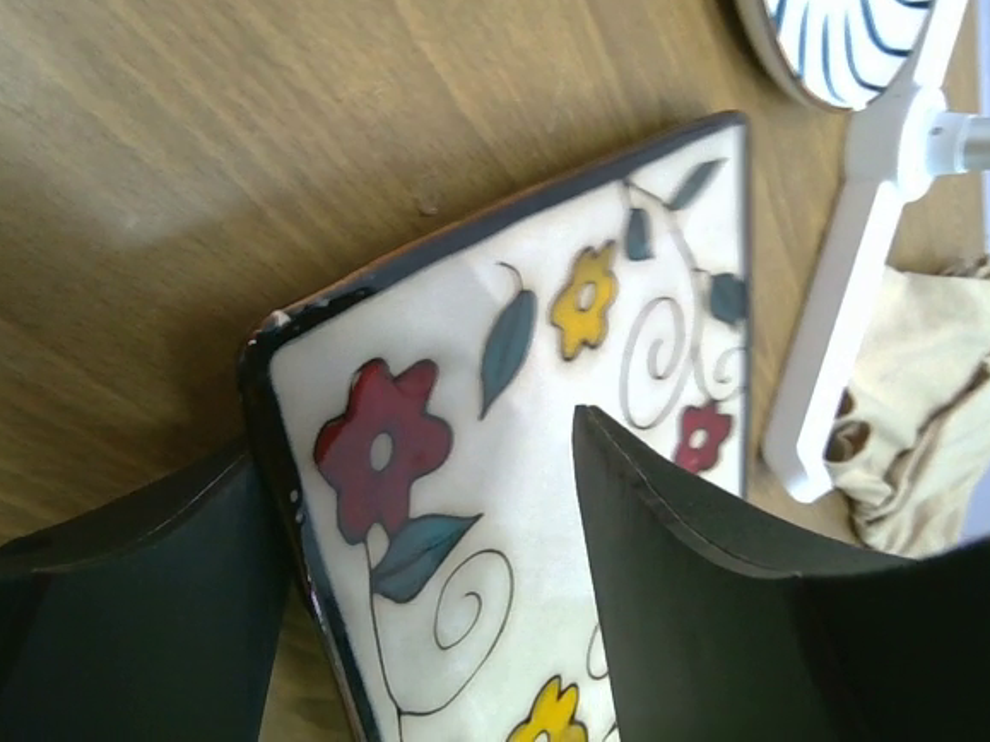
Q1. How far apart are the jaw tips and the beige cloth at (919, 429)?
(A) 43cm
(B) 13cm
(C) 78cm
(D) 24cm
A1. A

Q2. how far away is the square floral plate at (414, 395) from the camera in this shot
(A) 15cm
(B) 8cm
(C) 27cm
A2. A

